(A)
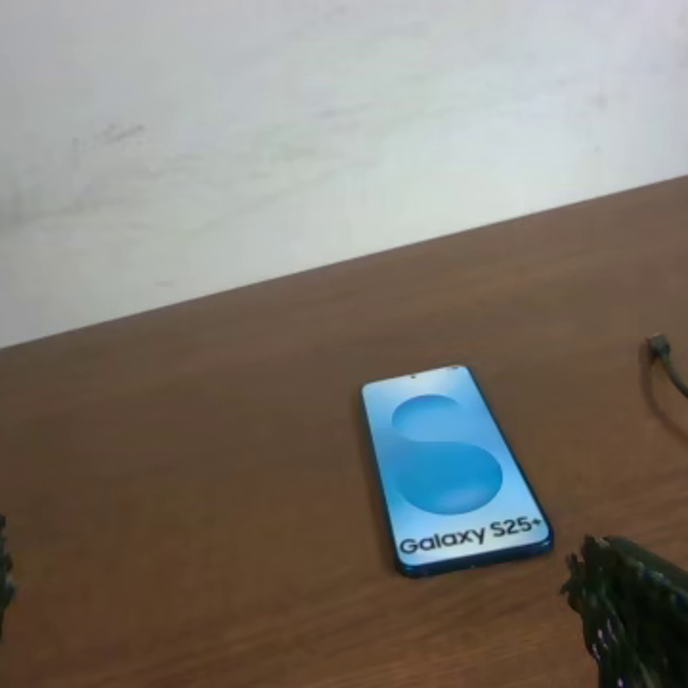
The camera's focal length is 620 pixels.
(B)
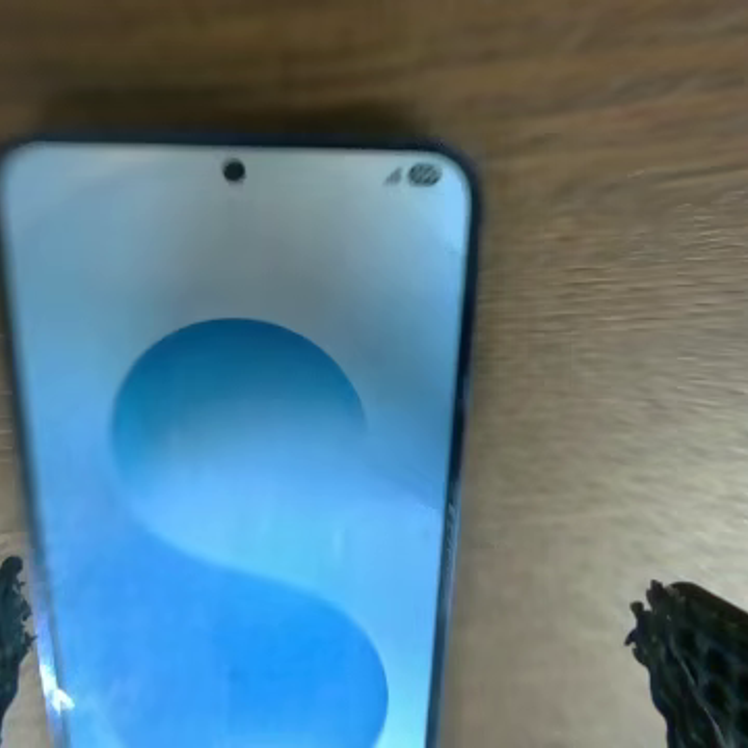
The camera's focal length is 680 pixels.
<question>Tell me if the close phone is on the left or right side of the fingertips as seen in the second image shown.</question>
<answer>left</answer>
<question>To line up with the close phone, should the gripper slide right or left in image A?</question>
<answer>right</answer>
